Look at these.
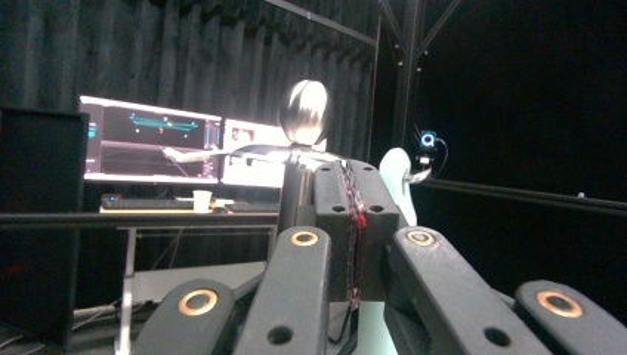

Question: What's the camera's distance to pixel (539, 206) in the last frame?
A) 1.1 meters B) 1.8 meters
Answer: A) 1.1 meters

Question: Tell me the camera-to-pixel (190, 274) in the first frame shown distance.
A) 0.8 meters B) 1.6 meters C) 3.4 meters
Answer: B) 1.6 meters

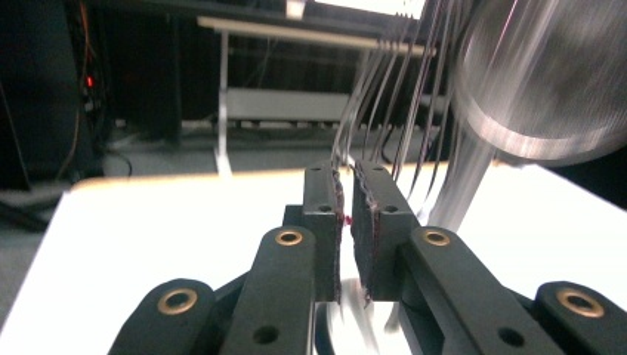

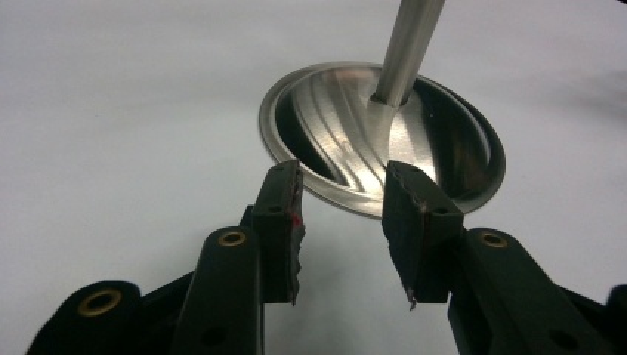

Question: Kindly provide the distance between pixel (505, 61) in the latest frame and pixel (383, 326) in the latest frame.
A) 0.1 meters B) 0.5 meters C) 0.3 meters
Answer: C) 0.3 meters

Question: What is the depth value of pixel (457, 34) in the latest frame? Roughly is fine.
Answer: 0.3 meters

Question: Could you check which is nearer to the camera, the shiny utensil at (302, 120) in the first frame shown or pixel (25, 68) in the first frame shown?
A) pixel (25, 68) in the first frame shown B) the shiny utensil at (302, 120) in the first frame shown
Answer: B) the shiny utensil at (302, 120) in the first frame shown

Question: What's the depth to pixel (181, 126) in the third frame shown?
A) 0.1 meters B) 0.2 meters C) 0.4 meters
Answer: B) 0.2 meters

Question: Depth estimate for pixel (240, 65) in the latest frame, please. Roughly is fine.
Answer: 0.2 meters

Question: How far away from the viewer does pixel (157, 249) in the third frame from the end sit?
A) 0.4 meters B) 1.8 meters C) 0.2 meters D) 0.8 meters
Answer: B) 1.8 meters

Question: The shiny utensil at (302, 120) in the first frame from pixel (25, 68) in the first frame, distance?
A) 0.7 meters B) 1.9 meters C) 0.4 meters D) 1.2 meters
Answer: B) 1.9 meters

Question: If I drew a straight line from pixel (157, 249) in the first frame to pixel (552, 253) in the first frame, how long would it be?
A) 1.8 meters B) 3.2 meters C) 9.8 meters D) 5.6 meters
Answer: A) 1.8 meters

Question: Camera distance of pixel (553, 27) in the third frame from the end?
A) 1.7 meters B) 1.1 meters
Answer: B) 1.1 meters

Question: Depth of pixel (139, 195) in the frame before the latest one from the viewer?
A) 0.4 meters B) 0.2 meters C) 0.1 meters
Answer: A) 0.4 meters

